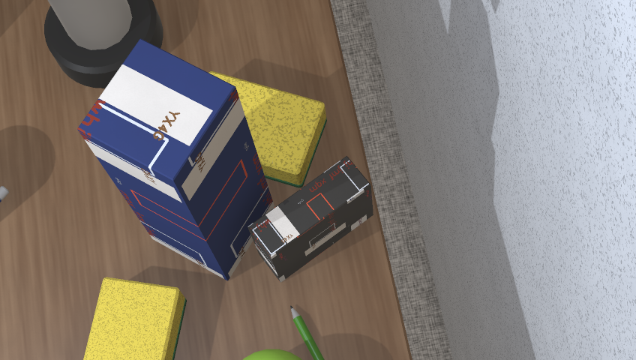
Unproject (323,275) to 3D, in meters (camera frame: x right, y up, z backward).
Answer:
(0.004, -0.075, -0.856)

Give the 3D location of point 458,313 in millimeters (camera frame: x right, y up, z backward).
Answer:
(184, -175, -1436)

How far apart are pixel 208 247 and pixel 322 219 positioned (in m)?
0.085

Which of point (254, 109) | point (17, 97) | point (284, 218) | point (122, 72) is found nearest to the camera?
point (122, 72)

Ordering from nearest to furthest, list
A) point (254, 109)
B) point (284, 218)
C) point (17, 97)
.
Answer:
1. point (284, 218)
2. point (254, 109)
3. point (17, 97)

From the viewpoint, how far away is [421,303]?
1.686m

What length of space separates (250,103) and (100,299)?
0.194 metres

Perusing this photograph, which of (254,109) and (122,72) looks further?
(254,109)

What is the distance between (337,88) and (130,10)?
18.4 cm

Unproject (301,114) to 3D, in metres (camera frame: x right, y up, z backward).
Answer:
(-0.013, 0.052, -0.871)

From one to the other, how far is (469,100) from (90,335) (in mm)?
387

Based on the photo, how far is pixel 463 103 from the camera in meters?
1.006

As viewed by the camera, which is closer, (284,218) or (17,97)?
(284,218)

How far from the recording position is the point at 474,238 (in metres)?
1.127

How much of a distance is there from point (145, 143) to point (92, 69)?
0.255m

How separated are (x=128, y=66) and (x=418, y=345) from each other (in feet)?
3.488

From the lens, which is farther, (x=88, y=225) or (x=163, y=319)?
(x=88, y=225)

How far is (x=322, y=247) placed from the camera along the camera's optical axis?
85.4 cm

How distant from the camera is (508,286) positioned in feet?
3.184

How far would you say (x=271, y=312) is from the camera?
2.783 ft

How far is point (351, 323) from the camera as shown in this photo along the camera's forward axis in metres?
0.841

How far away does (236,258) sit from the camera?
0.851m

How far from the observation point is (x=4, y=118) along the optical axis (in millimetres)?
926
